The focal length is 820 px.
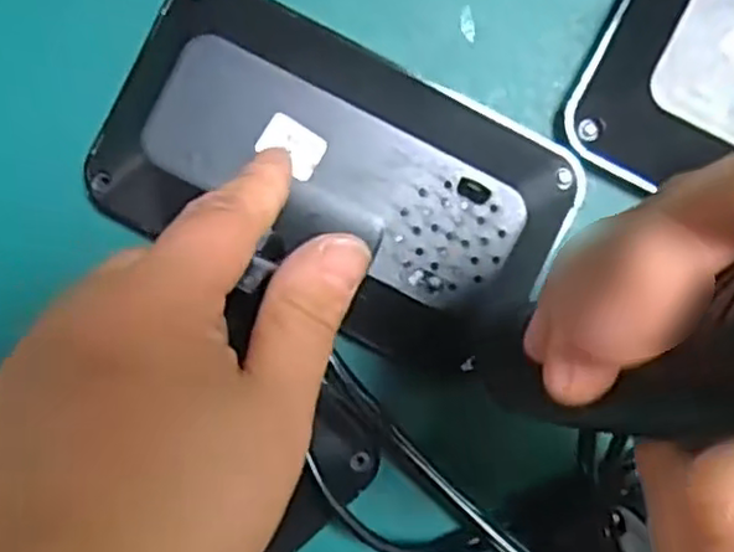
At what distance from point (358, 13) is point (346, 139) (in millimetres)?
55

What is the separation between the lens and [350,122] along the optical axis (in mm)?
273

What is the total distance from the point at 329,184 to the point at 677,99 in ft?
0.391

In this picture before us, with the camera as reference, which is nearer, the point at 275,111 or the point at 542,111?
the point at 275,111

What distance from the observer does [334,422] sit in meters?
0.286

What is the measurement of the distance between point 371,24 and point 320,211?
76 mm

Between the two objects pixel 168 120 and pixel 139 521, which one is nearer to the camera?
pixel 139 521

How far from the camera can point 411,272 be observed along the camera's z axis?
0.902 ft

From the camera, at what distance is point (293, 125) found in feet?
0.888

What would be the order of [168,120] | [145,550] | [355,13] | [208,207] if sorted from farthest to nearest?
[355,13] > [168,120] > [208,207] > [145,550]

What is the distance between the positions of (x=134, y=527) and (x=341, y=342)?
4.22 inches

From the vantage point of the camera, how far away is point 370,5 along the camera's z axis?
298 millimetres

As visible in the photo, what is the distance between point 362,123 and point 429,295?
0.202 ft

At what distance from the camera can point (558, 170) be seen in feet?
0.939

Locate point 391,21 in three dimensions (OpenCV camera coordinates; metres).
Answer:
(0.009, -0.092, 0.298)

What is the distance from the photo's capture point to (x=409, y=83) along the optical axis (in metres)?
0.295

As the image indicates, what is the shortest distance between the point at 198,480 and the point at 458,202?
0.127 m

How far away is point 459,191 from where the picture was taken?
0.899 ft

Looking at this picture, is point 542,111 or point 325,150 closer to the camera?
point 325,150

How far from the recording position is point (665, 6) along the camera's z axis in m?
0.281

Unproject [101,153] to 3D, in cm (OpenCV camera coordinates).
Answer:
(-9.2, -4.2, 28.2)

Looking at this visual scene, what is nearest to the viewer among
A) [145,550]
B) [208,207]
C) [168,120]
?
[145,550]

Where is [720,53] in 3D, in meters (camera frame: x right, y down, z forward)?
(0.117, -0.073, 0.275)
